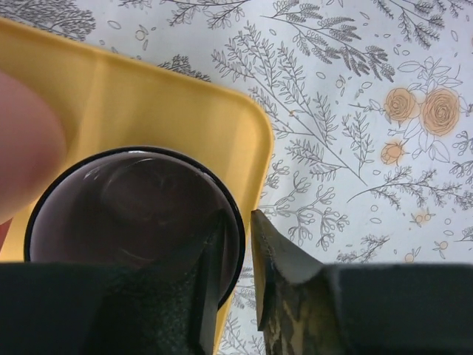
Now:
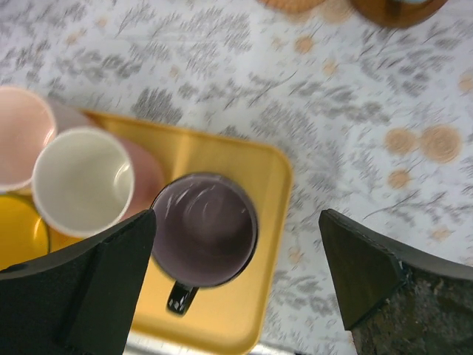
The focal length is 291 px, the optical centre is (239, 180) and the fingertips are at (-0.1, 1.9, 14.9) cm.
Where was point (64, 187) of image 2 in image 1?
out of view
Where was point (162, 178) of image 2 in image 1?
[61, 137]
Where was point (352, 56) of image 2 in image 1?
out of view
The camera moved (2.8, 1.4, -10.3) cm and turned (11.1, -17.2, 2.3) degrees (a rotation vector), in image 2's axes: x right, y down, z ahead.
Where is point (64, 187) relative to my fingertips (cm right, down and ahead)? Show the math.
Match in image 1: out of view, so can't triangulate
Estimated depth: about 24.1 cm
Right of the camera: about -14.7 cm
Down from the camera: about 0.6 cm
Offset = (right, down, depth) - fingertips = (-14.7, 0.6, 24.1) - (-0.1, 1.9, 14.9) = (-14.6, -1.3, 9.2) cm
Would closing now pinch that exact spot? no
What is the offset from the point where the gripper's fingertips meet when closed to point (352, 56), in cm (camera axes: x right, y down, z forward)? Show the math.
Match in image 1: out of view, so can't triangulate
Estimated depth: about 30.3 cm
Right of the camera: about 12.0 cm
Down from the camera: about -13.1 cm
Offset = (right, down, depth) - fingertips = (12.0, -13.1, 30.3) - (-0.1, 1.9, 14.9) = (12.1, -15.0, 15.4) cm
Would closing now pinch that exact spot? no
